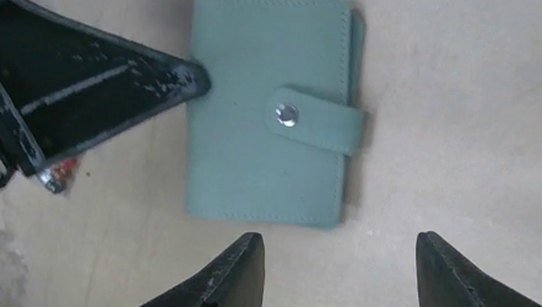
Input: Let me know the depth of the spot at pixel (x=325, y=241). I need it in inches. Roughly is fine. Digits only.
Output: 11
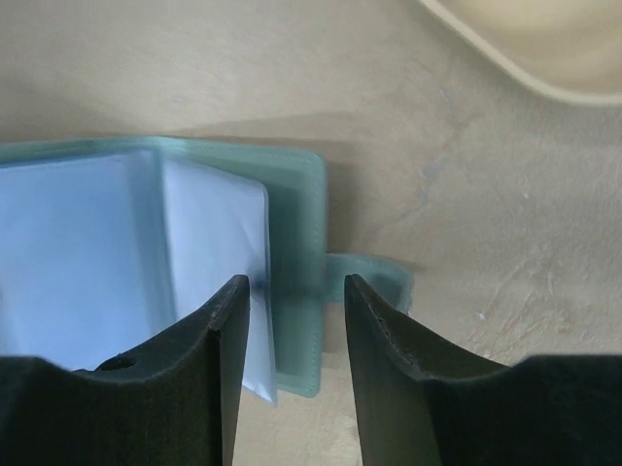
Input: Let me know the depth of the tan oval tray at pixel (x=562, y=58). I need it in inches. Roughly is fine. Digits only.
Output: 6
